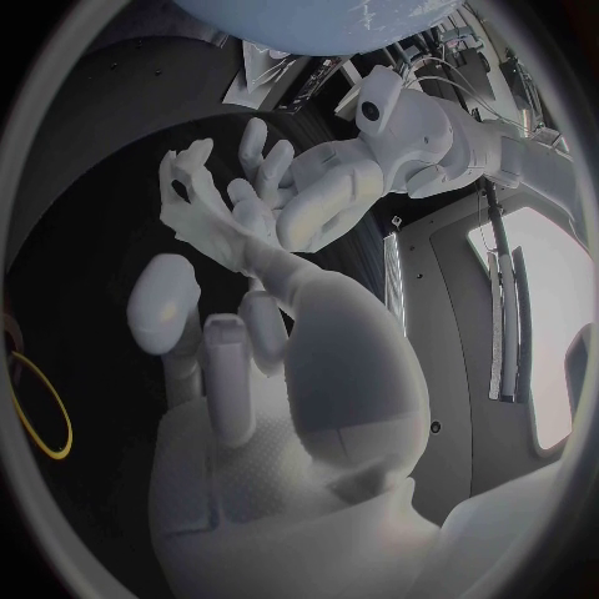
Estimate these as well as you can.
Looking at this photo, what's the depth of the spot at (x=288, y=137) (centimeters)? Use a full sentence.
The spot at (x=288, y=137) has a depth from the camera of 105.2 cm.
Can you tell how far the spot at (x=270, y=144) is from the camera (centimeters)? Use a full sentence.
From the viewpoint of this photo, the spot at (x=270, y=144) is 85.6 cm away.
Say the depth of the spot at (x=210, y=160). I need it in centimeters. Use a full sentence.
The distance from the camera to the spot at (x=210, y=160) is 53.8 cm.
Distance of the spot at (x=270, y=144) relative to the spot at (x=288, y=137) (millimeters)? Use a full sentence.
The estimated distance from the spot at (x=270, y=144) to the spot at (x=288, y=137) is 313 mm.
